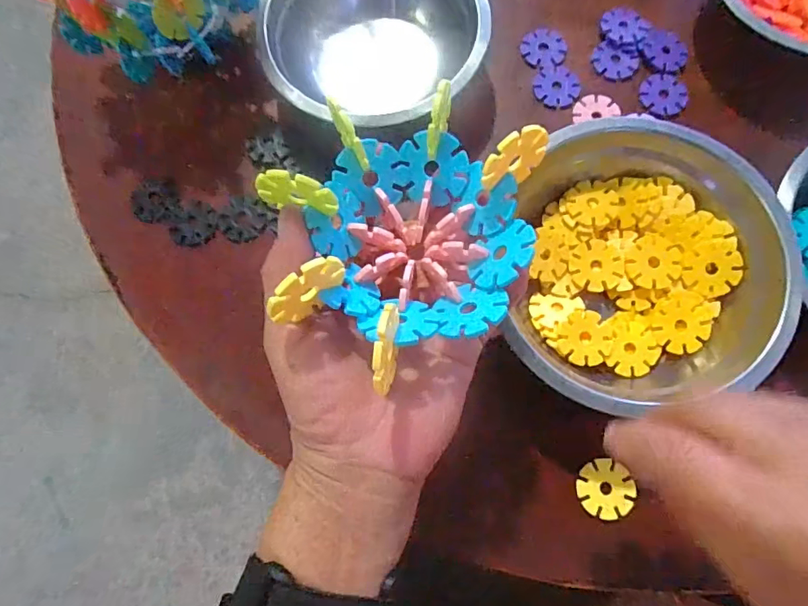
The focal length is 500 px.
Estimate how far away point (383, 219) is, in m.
0.18
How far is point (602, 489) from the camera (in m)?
0.28
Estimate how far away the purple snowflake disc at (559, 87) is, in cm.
34.4
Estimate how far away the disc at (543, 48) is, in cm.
35.6
